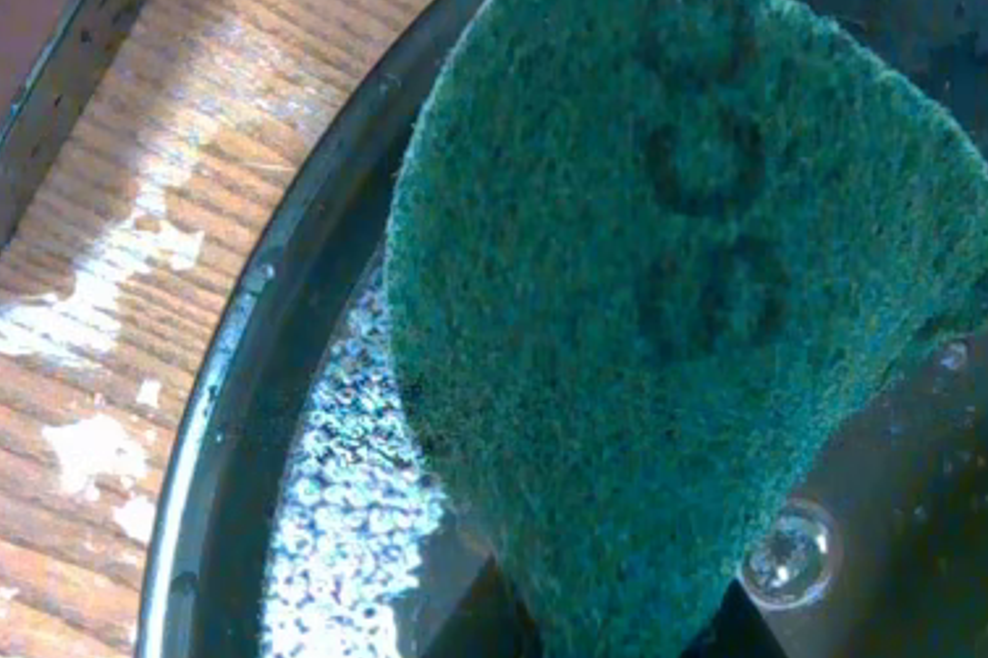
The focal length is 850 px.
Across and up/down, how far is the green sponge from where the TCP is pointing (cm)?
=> For the TCP to aim directly at the green sponge, the required in-plane correction is 0.9 cm right and 4.3 cm up.
